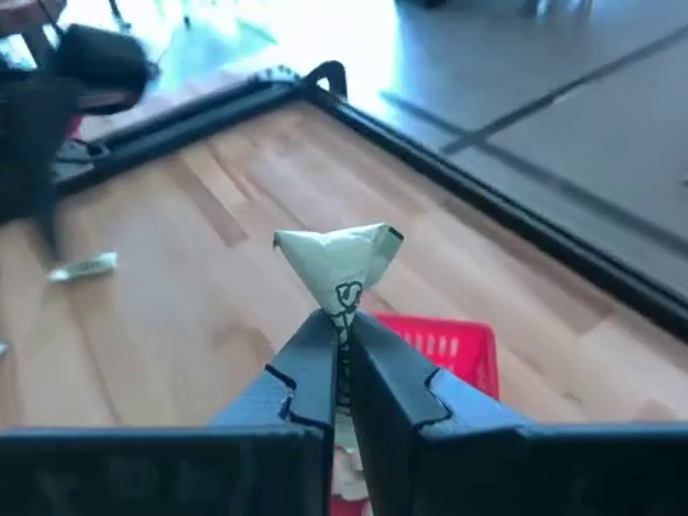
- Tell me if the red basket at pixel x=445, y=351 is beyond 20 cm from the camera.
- yes
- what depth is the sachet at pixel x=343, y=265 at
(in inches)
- Maybe 4.0 in.
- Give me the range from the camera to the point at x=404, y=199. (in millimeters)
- Its depth is about 462 mm.
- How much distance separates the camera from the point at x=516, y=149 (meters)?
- The point at x=516, y=149 sits about 1.960 m away.
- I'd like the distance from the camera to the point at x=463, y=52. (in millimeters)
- It's roughly 2696 mm from the lens.
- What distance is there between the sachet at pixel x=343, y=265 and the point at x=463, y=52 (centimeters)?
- approx 292.6 cm
